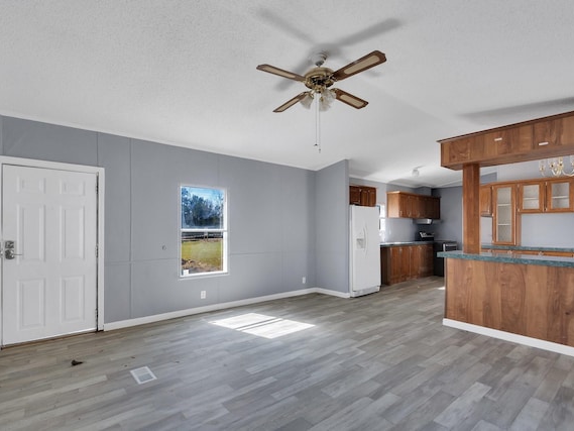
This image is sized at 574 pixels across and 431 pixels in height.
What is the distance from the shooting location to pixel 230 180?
539 cm

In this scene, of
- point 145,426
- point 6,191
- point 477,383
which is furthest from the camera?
point 6,191

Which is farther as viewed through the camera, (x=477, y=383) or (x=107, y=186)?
(x=107, y=186)

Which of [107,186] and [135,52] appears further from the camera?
[107,186]

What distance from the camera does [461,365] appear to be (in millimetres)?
3048

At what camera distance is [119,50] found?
2710mm

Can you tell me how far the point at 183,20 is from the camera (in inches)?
95.0

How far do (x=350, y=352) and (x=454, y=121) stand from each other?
347 cm

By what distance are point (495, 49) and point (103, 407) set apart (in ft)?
13.9

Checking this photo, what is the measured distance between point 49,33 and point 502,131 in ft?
15.6

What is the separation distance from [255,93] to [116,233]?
8.60ft

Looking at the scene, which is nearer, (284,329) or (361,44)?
(361,44)

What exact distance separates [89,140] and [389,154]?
505cm

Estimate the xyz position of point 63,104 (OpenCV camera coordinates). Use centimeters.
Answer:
(-247, -123, 349)

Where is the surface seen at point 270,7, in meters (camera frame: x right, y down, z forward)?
(-0.12, -1.52, 2.31)

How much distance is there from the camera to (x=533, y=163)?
6.35 meters

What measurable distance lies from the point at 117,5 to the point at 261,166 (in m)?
3.73

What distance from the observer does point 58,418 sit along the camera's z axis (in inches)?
88.5

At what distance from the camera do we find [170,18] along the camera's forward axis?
2387 mm

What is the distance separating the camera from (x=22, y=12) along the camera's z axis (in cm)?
228

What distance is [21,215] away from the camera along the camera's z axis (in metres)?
3.67

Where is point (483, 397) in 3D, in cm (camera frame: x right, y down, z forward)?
(155, 143, 248)

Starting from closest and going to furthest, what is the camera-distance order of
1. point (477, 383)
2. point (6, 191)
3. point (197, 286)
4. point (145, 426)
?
1. point (145, 426)
2. point (477, 383)
3. point (6, 191)
4. point (197, 286)
